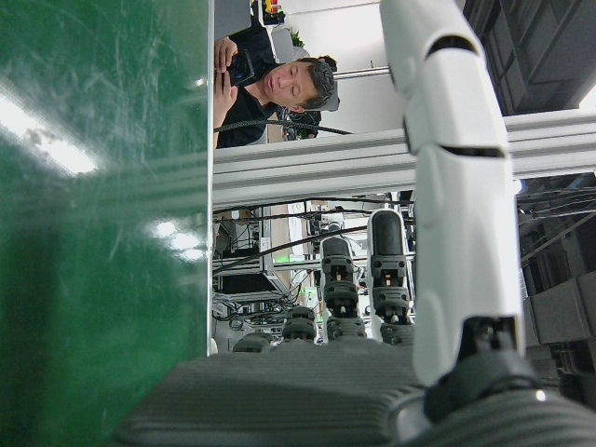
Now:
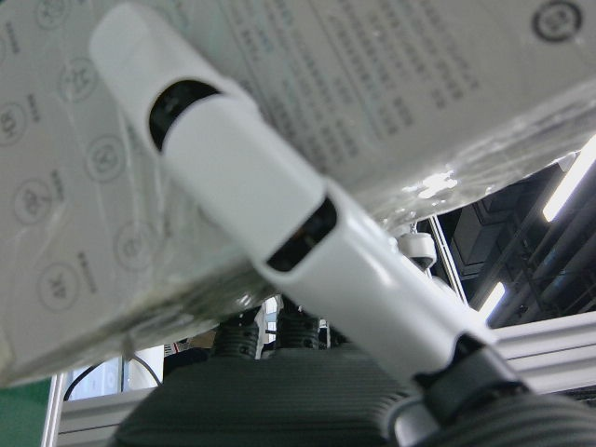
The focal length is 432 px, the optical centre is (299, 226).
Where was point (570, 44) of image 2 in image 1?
out of view
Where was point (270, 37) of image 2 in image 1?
out of view
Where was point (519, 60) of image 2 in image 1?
out of view
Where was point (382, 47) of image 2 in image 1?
out of view
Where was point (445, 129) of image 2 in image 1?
out of view
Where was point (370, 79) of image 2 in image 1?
out of view
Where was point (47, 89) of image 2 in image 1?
out of view
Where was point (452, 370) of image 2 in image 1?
on the gripper
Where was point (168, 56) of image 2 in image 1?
out of view
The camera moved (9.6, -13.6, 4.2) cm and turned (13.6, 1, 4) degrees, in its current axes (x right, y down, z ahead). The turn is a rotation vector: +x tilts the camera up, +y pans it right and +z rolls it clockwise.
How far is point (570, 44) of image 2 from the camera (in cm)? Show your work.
Same point in image 1: out of view, so can't triangulate
Depth ~ 8.0 cm
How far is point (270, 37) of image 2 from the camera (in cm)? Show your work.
Same point in image 1: out of view, so can't triangulate
Depth ~ 9.2 cm
